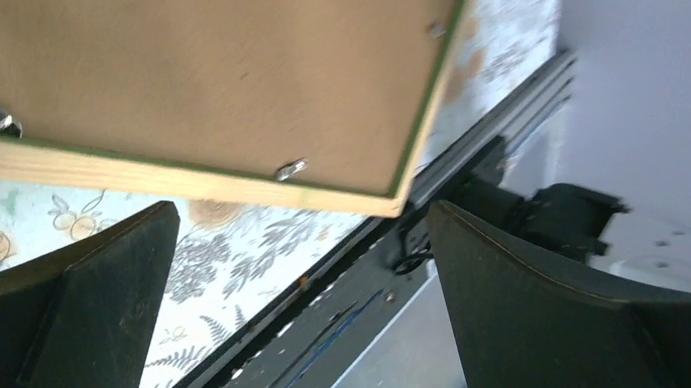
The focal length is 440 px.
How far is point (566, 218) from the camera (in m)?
0.380
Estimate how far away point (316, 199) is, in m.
0.304
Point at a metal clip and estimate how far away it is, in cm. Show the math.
Pixel: (289, 169)
Endpoints: (274, 178), (307, 161)
Size in the image = √((307 − 274)² + (178 − 161)²) = 37 px
Physical size ≈ 2.5 cm
Depth = focal length × physical size / size in the image = 440 × 2.5 / 37 = 29.7 cm
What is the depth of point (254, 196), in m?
0.263
